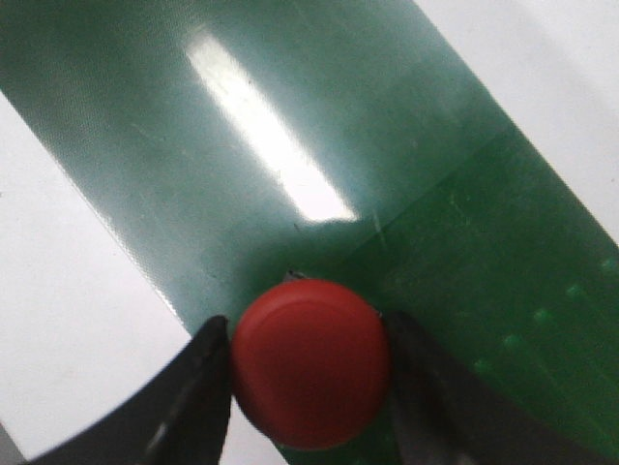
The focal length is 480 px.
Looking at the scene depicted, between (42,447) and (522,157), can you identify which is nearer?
(522,157)

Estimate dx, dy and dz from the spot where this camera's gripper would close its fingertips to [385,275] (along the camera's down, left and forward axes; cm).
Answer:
(-1.1, -2.7, 6.5)

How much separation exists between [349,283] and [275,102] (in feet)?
0.249

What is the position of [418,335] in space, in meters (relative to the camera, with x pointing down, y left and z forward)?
(0.024, -0.023, 0.100)

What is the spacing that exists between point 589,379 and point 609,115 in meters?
0.146

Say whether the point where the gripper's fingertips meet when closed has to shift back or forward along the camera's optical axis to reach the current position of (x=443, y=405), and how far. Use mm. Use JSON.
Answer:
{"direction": "back", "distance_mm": 40}

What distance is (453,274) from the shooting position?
0.591ft

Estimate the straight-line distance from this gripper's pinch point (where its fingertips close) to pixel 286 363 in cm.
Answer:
1.4

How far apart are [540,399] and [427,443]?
0.447 feet

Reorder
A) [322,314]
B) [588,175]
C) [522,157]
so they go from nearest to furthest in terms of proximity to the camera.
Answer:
[322,314], [522,157], [588,175]

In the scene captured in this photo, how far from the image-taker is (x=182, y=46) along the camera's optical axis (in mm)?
189

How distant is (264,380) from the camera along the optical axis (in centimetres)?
10.3

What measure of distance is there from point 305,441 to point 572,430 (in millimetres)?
126

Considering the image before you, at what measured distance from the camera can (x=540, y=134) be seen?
25.1 cm

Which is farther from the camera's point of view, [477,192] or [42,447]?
[42,447]

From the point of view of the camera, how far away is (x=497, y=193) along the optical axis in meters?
0.180

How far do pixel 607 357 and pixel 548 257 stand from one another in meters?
0.042

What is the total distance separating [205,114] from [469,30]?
155 millimetres

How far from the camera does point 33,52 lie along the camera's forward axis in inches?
7.56

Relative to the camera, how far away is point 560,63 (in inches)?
9.97

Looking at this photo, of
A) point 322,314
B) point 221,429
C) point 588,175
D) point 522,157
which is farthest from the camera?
point 588,175

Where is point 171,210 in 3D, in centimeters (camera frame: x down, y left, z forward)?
(-0.4, 5.3, 18.6)

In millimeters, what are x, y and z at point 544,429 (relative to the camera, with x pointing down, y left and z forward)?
(30, -34, 70)

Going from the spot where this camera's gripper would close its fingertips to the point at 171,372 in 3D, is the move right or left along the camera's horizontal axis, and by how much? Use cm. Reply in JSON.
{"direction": "left", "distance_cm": 2.8}

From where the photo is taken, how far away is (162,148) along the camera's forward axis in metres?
0.187

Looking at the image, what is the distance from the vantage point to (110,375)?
25.7cm

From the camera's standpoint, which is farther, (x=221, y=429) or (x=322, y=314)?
(x=322, y=314)
